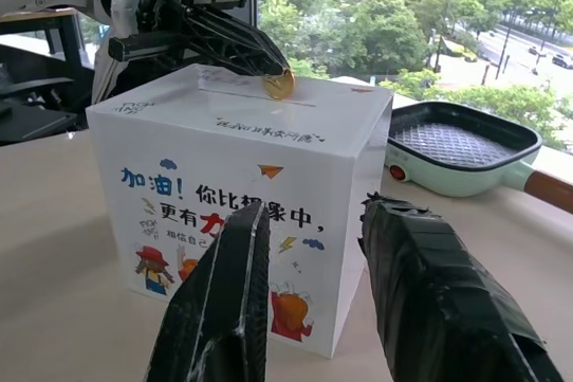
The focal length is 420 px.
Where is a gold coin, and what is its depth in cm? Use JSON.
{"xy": [278, 86], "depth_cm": 25.2}
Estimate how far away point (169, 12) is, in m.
0.25
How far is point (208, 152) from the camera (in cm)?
21.5
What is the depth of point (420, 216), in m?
0.08
